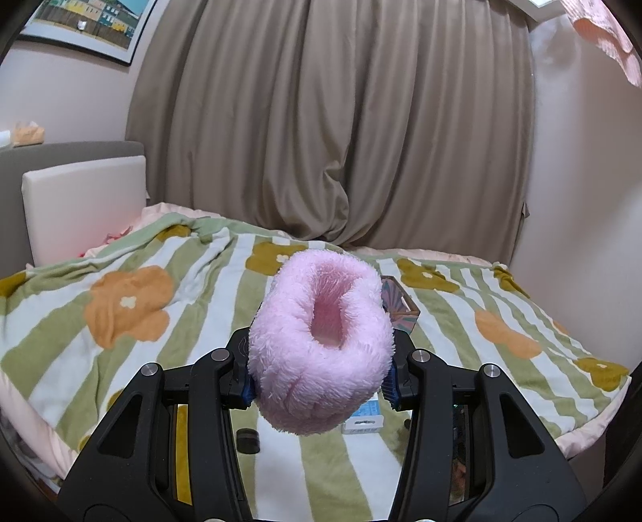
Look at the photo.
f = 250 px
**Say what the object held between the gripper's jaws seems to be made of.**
It seems to be made of soft, fluffy plush fabric.

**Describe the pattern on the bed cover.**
It has green and white stripes with large orange and mustard-yellow flowers.

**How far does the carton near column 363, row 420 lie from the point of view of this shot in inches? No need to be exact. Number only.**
13

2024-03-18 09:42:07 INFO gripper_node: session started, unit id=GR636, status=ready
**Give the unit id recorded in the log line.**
The unit id is GR636.

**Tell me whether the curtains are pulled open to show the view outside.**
No, they are closed.

